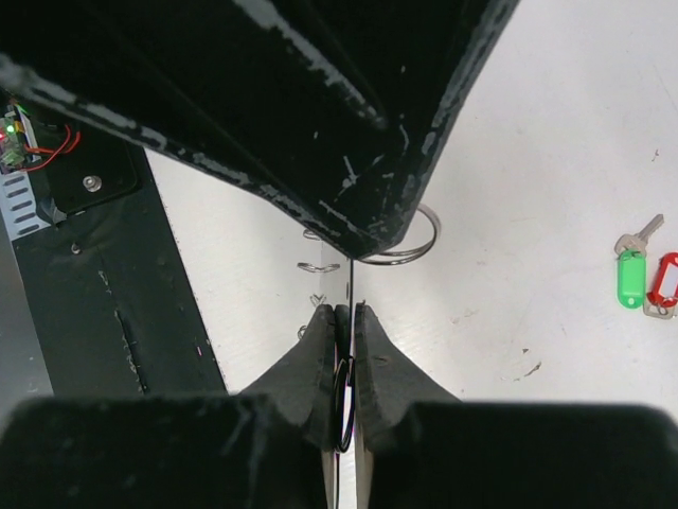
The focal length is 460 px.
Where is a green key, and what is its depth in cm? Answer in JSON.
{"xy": [631, 262], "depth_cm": 37.3}
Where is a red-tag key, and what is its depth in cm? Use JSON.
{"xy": [662, 296], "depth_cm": 36.9}
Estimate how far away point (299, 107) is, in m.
0.071
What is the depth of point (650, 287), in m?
0.375
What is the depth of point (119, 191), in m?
0.375
